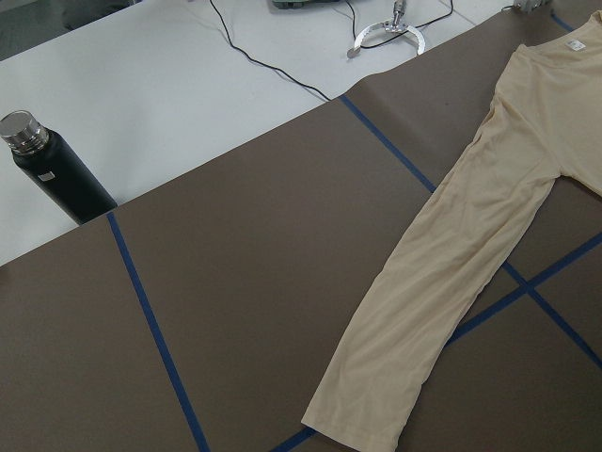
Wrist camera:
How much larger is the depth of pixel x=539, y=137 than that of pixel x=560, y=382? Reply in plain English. It's 16.5 cm deeper.
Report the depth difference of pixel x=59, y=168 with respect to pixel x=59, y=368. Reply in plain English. By about 9.7 cm.
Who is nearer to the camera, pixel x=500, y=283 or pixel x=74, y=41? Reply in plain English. Pretty sure it's pixel x=500, y=283.
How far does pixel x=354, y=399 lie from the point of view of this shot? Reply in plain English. 46.7 cm, roughly.
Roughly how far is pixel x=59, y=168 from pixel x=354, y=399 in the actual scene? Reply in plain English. Roughly 50.4 cm in a straight line.
